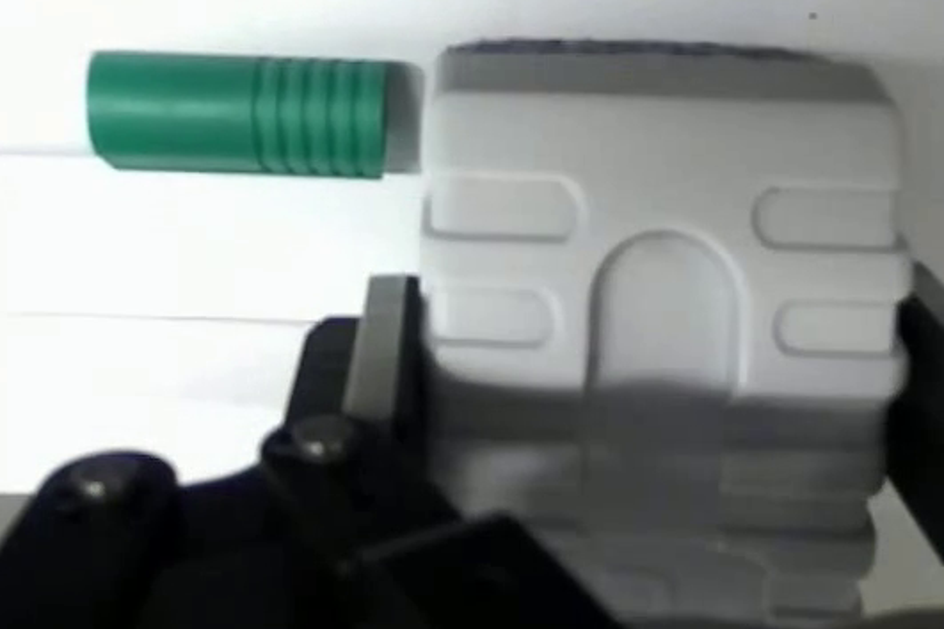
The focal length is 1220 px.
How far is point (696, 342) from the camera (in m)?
0.157
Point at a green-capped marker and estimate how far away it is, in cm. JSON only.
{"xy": [235, 114], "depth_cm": 17.4}
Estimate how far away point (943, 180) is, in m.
0.200
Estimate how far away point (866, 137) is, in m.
0.154
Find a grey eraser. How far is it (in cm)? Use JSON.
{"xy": [665, 247], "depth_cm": 15.6}
